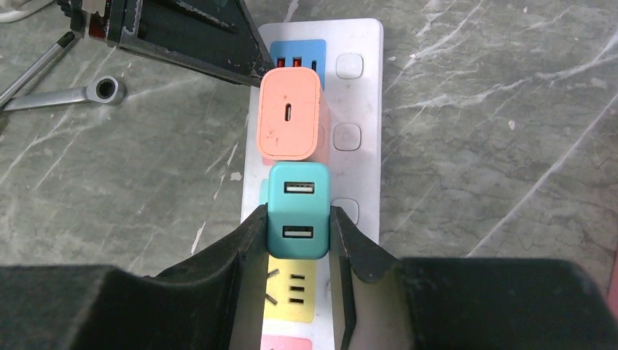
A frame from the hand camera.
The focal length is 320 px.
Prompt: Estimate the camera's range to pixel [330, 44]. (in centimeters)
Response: 18.4 cm

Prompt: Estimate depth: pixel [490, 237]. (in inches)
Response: 7.3 in

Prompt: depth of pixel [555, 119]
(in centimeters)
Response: 18.8 cm

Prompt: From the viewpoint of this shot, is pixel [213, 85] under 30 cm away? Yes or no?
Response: yes

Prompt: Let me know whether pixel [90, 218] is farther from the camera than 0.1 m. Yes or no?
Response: yes

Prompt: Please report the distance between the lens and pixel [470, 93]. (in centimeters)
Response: 19.8 cm

